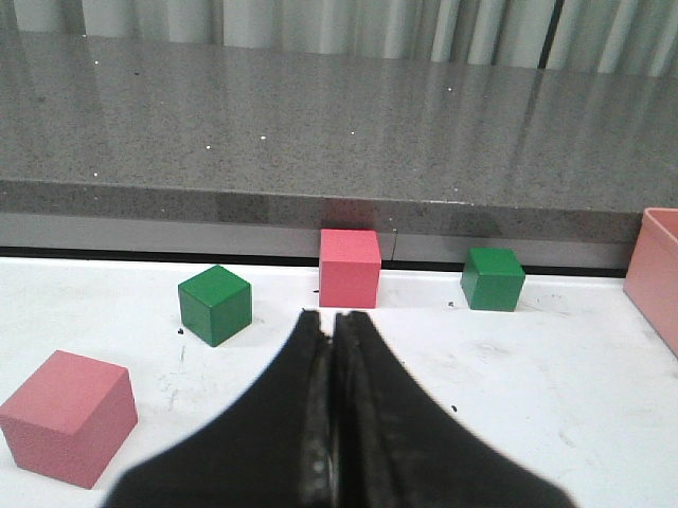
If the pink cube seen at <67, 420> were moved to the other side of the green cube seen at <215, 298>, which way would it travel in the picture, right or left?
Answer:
right
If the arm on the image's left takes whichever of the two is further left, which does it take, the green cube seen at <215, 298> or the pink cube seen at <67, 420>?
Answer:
the pink cube
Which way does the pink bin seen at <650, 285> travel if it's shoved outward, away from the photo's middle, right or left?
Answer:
right
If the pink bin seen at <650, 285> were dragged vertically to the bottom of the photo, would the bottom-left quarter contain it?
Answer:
no
